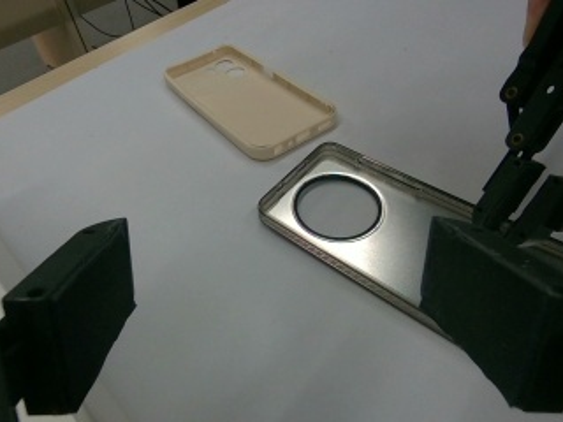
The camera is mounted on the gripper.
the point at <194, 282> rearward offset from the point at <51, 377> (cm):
14.9
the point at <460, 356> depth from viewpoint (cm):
18.1
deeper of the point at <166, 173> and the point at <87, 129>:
point at <87, 129>
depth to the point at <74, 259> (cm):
7.3
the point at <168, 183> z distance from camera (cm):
26.8
